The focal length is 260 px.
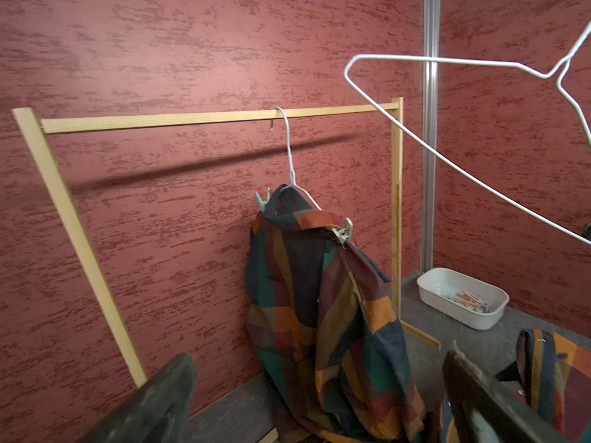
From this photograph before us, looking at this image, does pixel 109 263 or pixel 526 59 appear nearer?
pixel 109 263

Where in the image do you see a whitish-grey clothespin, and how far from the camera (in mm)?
(344, 231), 315 mm

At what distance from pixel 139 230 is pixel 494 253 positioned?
1008 millimetres

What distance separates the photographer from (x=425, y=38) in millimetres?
801

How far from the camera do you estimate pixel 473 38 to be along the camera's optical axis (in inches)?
28.11

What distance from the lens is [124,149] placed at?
475 millimetres

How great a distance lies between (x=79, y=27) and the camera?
41.8cm

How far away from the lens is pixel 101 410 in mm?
545

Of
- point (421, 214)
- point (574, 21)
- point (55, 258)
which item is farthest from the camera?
point (421, 214)

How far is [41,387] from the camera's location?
1.613 ft

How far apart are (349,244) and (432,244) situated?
2.746 ft

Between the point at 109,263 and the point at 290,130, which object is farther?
the point at 290,130

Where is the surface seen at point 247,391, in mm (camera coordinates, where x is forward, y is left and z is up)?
(657, 117, -396)

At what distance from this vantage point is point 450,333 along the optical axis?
70.6 cm

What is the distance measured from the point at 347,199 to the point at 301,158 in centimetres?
19.6

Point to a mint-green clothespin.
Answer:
(260, 201)

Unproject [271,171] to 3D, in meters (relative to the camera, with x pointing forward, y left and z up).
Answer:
(0.617, 0.053, 0.112)

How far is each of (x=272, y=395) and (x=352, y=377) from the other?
295 millimetres

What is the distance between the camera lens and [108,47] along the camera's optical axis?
437mm
